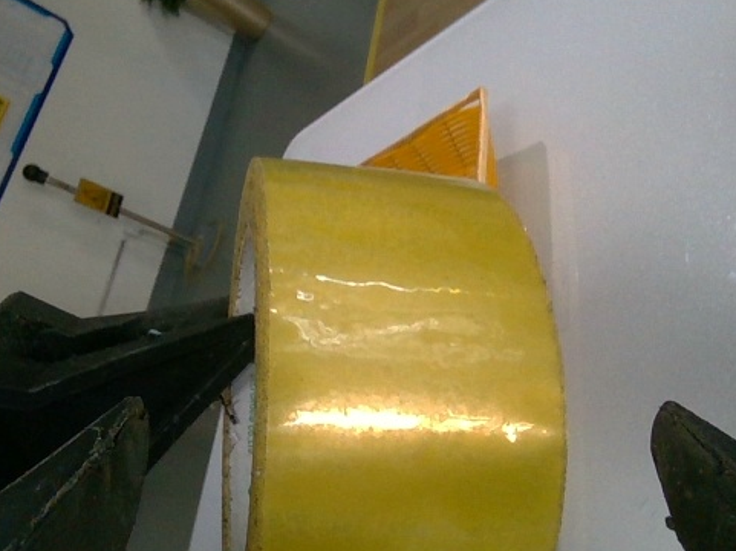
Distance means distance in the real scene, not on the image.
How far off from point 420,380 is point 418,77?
0.733 meters

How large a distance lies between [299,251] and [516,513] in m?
0.050

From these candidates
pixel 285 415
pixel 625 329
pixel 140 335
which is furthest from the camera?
pixel 625 329

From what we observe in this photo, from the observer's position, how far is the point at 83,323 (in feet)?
0.588

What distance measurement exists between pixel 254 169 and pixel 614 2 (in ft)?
1.832

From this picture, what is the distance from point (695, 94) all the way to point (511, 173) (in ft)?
0.534

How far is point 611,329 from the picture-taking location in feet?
1.436

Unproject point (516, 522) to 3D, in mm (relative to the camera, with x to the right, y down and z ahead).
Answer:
(22, 36, 89)

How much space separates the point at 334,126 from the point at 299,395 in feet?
2.758

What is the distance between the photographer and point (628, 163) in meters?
0.480

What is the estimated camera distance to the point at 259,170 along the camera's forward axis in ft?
0.358

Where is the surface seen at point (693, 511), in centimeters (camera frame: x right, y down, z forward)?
(4.7, 3.4, 8.8)

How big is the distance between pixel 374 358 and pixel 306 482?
19 millimetres

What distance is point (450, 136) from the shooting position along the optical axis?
59.6 cm

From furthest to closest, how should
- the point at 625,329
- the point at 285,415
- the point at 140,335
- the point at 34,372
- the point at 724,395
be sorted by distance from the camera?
the point at 625,329
the point at 724,395
the point at 140,335
the point at 34,372
the point at 285,415

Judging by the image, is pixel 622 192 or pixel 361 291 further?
pixel 622 192

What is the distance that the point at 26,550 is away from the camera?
66 millimetres

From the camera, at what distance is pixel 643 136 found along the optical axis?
0.478 m

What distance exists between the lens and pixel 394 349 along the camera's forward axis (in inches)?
3.50

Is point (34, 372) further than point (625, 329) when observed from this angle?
No

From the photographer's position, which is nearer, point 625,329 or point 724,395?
point 724,395

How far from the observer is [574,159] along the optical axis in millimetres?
522

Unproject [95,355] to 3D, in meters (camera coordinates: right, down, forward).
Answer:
(-0.068, 0.020, 0.150)
